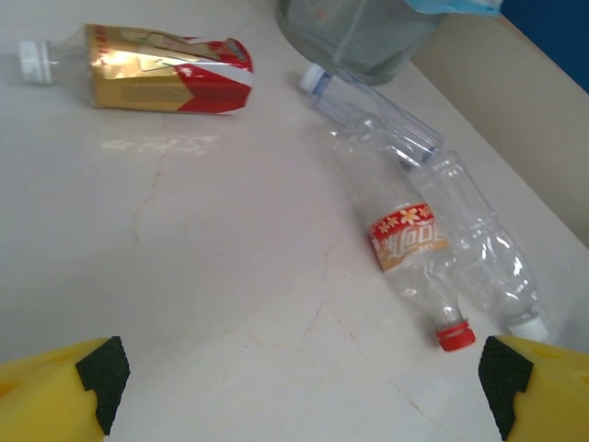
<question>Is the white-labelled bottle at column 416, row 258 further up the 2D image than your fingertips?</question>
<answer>yes</answer>
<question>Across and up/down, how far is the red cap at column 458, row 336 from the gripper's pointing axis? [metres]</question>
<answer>0.14 metres to the right, then 0.15 metres down</answer>
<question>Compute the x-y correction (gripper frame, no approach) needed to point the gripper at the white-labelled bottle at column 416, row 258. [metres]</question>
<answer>0.10 metres to the right, then 0.09 metres down</answer>
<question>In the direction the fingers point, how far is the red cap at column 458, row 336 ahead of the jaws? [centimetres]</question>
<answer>around 17 centimetres</answer>
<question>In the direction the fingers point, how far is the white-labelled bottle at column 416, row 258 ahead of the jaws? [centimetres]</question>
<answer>around 20 centimetres</answer>
